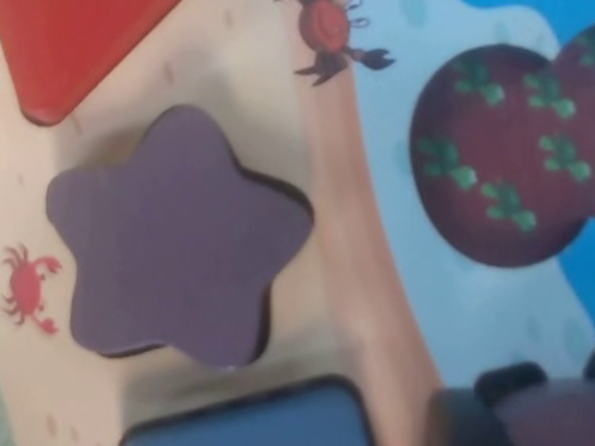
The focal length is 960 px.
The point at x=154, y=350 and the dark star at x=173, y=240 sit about 17 mm from each other.
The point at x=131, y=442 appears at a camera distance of 126 mm.
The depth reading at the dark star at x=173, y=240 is 124 mm.
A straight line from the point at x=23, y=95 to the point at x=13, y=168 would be 10 mm long.
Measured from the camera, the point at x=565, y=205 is 132 mm away.
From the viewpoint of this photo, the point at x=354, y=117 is 132 mm away.
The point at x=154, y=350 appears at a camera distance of 130 mm.
